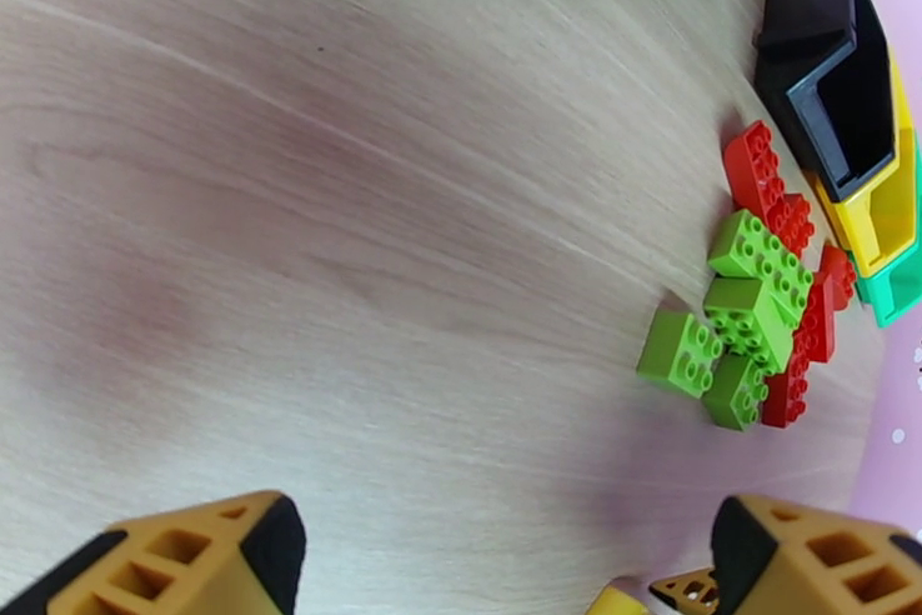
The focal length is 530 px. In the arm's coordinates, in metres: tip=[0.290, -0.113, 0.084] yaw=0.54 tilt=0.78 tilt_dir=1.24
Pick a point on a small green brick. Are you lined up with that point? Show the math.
Small green brick: pixel (681, 350)
Where the gripper would land, going straight down: (356, 426)
Error right in the image ≈ 0.139 m
Error up in the image ≈ 0.012 m
Image right, in the arm's axes = (cos(yaw), sin(yaw)) = (cos(0.54), sin(0.54)) = (0.858, 0.514)
Image up, in the arm's axes = (-sin(yaw), cos(yaw)) = (-0.514, 0.858)
Move = error right * image right + error up * image up = 0.139 * (0.858, 0.514) + 0.012 * (-0.514, 0.858) = (0.113, 0.082) m
Goal = tip + move = (0.290, -0.113) + (0.113, 0.082) = (0.403, -0.031) m
Length of the move = sqrt(0.113^2 + 0.082^2) = 0.140 m
Lined up (within 0.02 m)? 0.140 >= 0.02, so no
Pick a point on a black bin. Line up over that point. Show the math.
Black bin: pixel (820, 44)
Where the gripper would land, going straight down: (356, 426)
Error right in the image ≈ 0.260 m
Error up in the image ≈ 0.189 m
Image right, in the arm's axes = (cos(yaw), sin(yaw)) = (cos(0.54), sin(0.54)) = (0.858, 0.514)
Image up, in the arm's axes = (-sin(yaw), cos(yaw)) = (-0.514, 0.858)
Move = error right * image right + error up * image up = 0.260 * (0.858, 0.514) + 0.189 * (-0.514, 0.858) = (0.126, 0.296) m
Goal = tip + move = (0.290, -0.113) + (0.126, 0.296) = (0.416, 0.183) m
Length of the move = sqrt(0.126^2 + 0.296^2) = 0.322 m
Already lined up (within 0.02 m)? 0.322 >= 0.02, so no
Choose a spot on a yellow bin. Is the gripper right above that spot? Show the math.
Yellow bin: pixel (866, 210)
Where the gripper would land, going straight down: (356, 426)
Error right in the image ≈ 0.379 m
Error up in the image ≈ 0.094 m
Image right, in the arm's axes = (cos(yaw), sin(yaw)) = (cos(0.54), sin(0.54)) = (0.858, 0.514)
Image up, in the arm's axes = (-sin(yaw), cos(yaw)) = (-0.514, 0.858)
Move = error right * image right + error up * image up = 0.379 * (0.858, 0.514) + 0.094 * (-0.514, 0.858) = (0.277, 0.275) m
Goal = tip + move = (0.290, -0.113) + (0.277, 0.275) = (0.567, 0.162) m
Length of the move = sqrt(0.277^2 + 0.275^2) = 0.390 m
Lined up (within 0.02 m)? 0.390 >= 0.02, so no
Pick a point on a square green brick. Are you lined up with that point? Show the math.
Square green brick: pixel (747, 250)
Where the gripper would land, going straight down: (356, 426)
Error right in the image ≈ 0.196 m
Error up in the image ≈ 0.057 m
Image right, in the arm's axes = (cos(yaw), sin(yaw)) = (cos(0.54), sin(0.54)) = (0.858, 0.514)
Image up, in the arm's axes = (-sin(yaw), cos(yaw)) = (-0.514, 0.858)
Move = error right * image right + error up * image up = 0.196 * (0.858, 0.514) + 0.057 * (-0.514, 0.858) = (0.139, 0.150) m
Goal = tip + move = (0.290, -0.113) + (0.139, 0.150) = (0.429, 0.037) m
Length of the move = sqrt(0.139^2 + 0.150^2) = 0.205 m
Lined up (within 0.02 m)? 0.205 >= 0.02, so no
